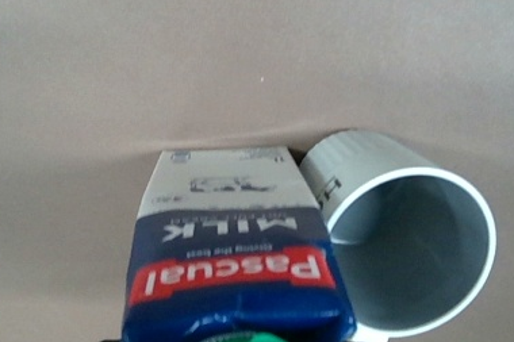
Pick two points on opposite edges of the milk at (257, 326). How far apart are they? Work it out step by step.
True span ~ 6.1 cm
Edges: (122, 326), (355, 326)
Span in the image = 355 - 122 = 233 px
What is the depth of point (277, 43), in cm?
28.9
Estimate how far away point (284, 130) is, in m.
0.304
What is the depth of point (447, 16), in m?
0.292
